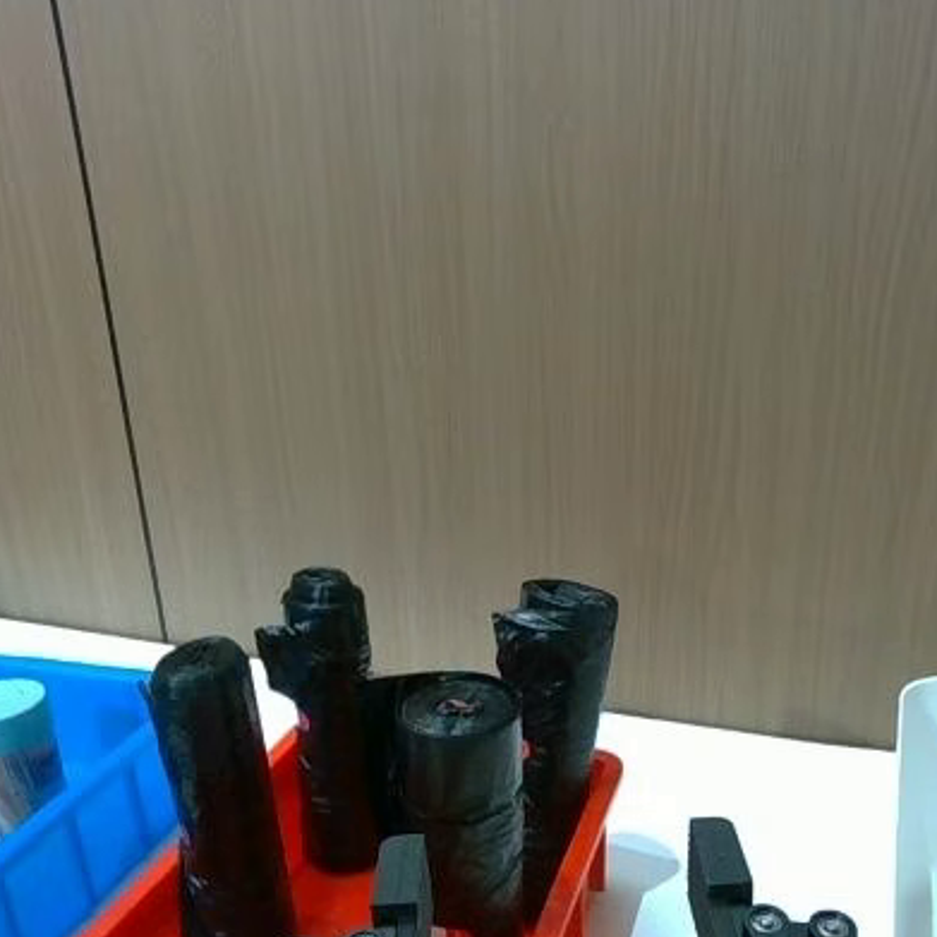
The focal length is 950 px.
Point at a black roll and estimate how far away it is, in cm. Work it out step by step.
Position in the image: (236, 895)
Edges: (184, 830), (277, 817)
Size in pixels = √((277 - 184)² + (830 - 817)²) = 94 px
True size ≈ 3.7 cm
Distance from the camera = focal length · true size / size in pixels = 950 · 3.7 / 94 = 37.4 cm
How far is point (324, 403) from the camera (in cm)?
64.5
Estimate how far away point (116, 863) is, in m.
0.484
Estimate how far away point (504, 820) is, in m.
0.342
